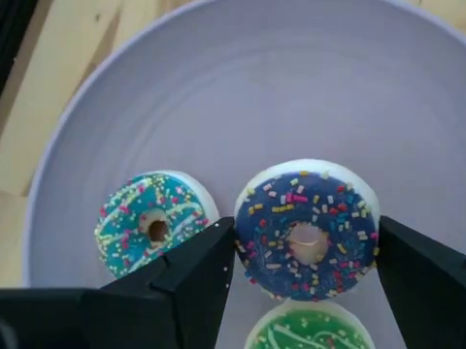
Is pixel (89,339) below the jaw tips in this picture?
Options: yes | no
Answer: yes
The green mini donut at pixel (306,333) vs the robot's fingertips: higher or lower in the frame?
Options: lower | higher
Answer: lower
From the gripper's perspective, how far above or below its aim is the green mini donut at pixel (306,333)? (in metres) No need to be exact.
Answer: Down 0.02 m
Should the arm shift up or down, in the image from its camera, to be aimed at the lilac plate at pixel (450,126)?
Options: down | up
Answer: up
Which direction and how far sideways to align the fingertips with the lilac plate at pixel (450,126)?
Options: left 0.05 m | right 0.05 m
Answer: right 0.05 m
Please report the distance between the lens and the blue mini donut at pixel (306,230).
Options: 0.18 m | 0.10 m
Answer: 0.10 m
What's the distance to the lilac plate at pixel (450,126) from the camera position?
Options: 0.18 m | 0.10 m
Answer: 0.10 m
